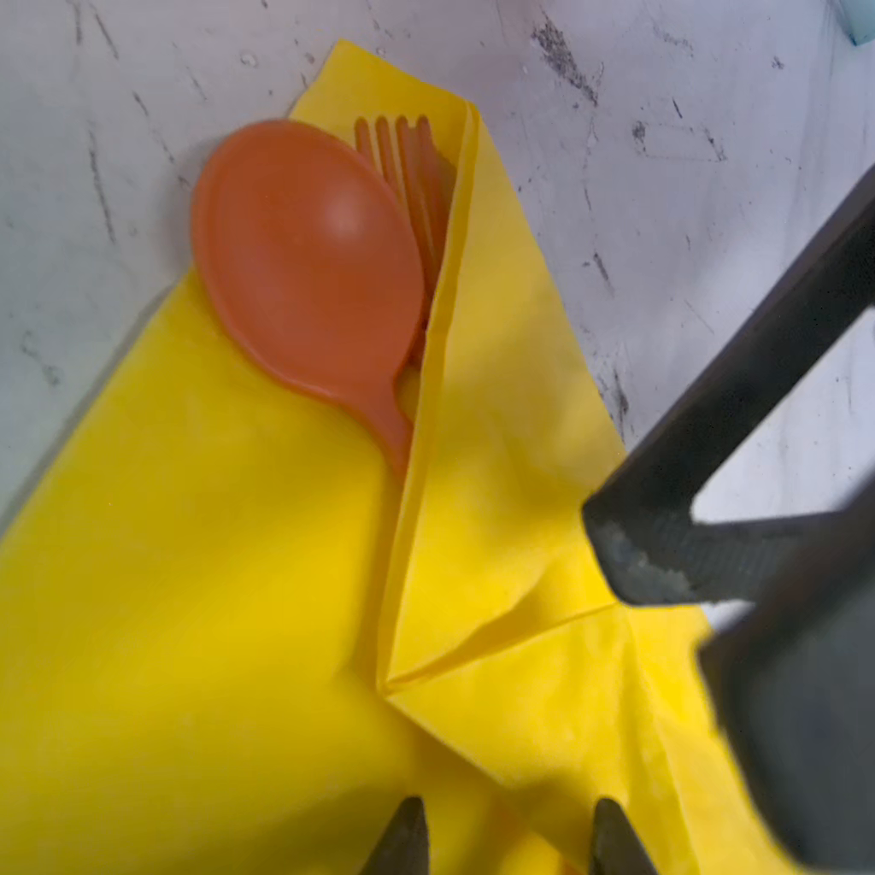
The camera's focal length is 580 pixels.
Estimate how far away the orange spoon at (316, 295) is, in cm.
10.8
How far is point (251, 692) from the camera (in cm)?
9.0
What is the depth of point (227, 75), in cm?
11.7
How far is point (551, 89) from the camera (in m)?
0.173
